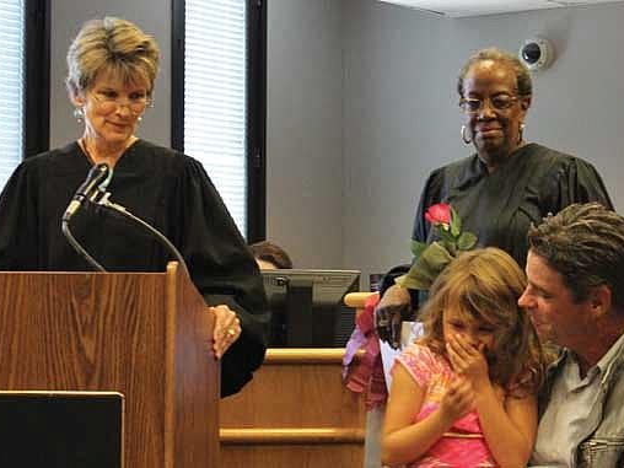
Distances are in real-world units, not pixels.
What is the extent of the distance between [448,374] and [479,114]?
88 cm

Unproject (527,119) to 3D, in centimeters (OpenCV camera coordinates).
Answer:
(130, -69, 839)

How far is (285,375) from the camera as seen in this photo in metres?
4.09

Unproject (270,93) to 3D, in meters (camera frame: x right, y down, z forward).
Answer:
(-0.26, -0.87, 8.70)

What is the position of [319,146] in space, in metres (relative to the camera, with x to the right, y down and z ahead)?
(0.05, -0.57, 9.12)

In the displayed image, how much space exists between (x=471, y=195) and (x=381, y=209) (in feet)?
17.9

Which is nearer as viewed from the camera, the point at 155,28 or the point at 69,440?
the point at 69,440

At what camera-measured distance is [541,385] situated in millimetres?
2826

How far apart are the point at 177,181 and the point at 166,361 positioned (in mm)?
833

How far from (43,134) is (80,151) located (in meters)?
4.34

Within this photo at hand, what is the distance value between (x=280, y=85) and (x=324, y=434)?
500cm

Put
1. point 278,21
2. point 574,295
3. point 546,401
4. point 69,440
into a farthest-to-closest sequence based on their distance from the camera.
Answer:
point 278,21
point 546,401
point 574,295
point 69,440

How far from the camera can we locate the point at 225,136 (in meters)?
8.40

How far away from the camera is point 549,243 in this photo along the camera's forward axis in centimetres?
238

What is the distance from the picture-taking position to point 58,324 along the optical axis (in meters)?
2.04

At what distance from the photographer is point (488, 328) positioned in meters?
2.99

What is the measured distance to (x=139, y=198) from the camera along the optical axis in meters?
2.76

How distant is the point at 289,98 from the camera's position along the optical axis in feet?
29.0

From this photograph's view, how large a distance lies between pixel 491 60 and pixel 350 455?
3.96 feet

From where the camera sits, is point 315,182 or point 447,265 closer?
point 447,265

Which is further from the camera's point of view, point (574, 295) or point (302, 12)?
point (302, 12)

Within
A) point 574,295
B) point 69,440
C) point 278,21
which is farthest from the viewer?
point 278,21

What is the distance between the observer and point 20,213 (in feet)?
9.24
